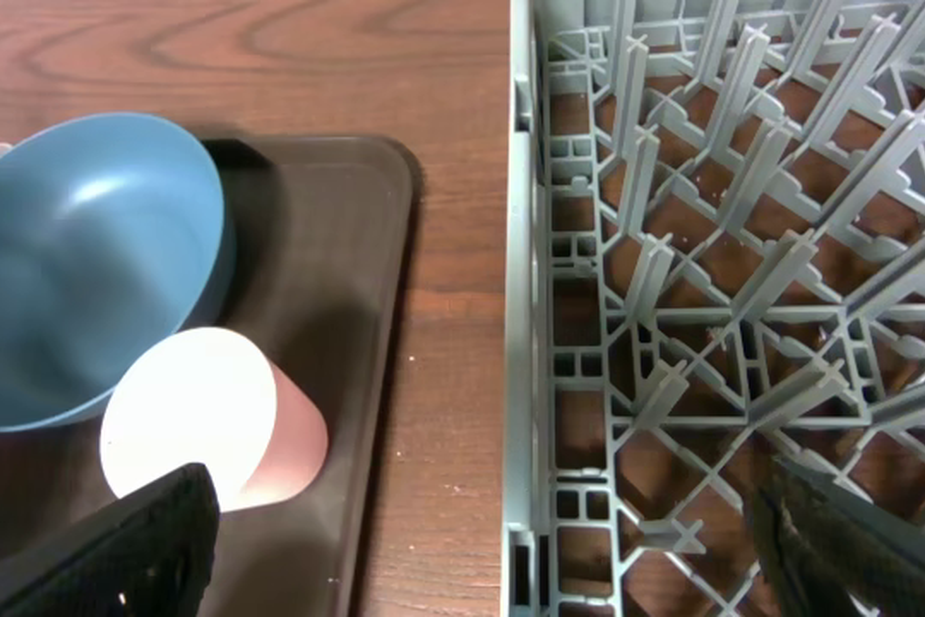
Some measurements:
Am I, at my fingertips, closer than 11 cm to the small white cylindrical cup seen at (208,408)?
Answer: No
Tool tip moves 10 cm along its heading. Still short of the grey plastic lattice rack seen at (903,67) afterwards?
Answer: Yes
State the lateral offset of the grey plastic lattice rack seen at (903,67) with respect to the gripper tips. In cm, please.
Answer: 25 to the right
To get the grey plastic lattice rack seen at (903,67) straight ahead of the gripper, up or down in its camera view?
Answer: up
